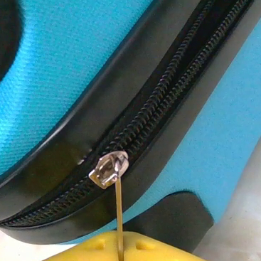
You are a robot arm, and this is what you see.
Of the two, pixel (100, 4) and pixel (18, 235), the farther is pixel (18, 235).
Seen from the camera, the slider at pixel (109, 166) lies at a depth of eight centimetres.
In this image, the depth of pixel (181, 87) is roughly nine centimetres.
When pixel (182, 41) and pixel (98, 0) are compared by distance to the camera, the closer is pixel (98, 0).
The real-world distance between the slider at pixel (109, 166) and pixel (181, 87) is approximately four centimetres.
